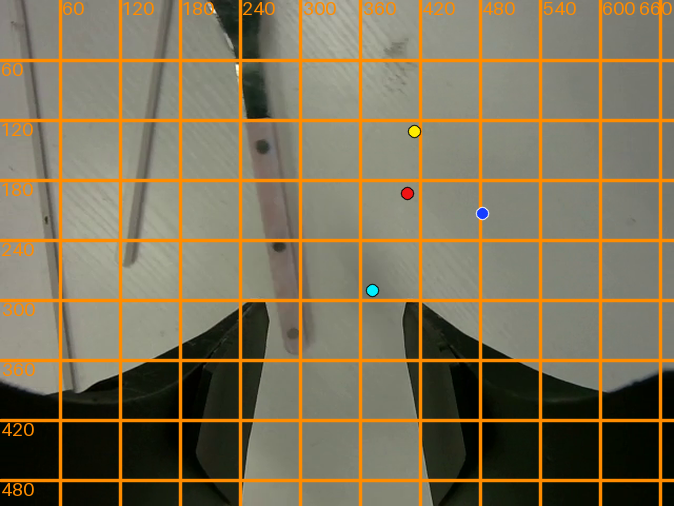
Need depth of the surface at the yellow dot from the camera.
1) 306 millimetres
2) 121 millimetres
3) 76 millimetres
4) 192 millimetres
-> 4) 192 millimetres
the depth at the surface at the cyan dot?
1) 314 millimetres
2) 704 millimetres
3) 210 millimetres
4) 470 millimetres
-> 3) 210 millimetres
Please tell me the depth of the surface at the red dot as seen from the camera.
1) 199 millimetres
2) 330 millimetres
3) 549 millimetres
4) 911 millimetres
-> 1) 199 millimetres
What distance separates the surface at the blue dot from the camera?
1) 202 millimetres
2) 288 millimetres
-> 1) 202 millimetres
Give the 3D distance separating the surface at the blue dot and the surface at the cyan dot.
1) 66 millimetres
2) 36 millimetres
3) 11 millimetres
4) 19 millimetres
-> 1) 66 millimetres
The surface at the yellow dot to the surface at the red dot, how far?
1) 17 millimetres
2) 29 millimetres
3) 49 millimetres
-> 2) 29 millimetres
